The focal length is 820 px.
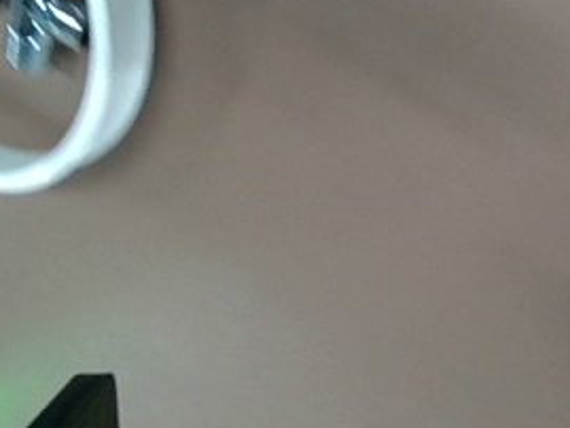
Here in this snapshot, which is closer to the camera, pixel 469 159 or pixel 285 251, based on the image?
pixel 469 159

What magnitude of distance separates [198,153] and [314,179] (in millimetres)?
52

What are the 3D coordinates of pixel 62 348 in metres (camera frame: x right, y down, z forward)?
(-0.106, 0.064, 0.430)

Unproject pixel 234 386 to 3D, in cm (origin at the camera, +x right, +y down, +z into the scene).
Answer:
(-2.1, 7.5, 38.3)

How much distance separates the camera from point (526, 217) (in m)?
0.277

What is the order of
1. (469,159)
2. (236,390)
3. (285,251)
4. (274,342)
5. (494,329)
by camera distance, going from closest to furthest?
(469,159) → (494,329) → (285,251) → (274,342) → (236,390)

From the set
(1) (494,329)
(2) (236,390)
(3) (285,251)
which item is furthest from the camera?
(2) (236,390)

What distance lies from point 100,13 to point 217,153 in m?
0.070

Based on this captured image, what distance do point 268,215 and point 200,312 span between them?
66 mm

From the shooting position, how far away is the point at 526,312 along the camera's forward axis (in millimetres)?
293

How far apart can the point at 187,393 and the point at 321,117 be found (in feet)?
0.536

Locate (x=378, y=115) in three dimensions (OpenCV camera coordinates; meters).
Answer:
(0.033, -0.035, 0.287)

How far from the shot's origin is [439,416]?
334mm

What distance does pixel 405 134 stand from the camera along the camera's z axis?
28.5cm

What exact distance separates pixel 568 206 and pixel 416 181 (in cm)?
5.5

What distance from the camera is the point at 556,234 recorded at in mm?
274

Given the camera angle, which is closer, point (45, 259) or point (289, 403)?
point (289, 403)

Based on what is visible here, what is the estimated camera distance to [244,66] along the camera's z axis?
12.06 inches

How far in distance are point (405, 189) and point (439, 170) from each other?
0.053 ft

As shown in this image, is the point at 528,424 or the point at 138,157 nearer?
the point at 528,424

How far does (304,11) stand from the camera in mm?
284

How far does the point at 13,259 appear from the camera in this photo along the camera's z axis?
0.419m

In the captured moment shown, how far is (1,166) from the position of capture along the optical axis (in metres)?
0.372
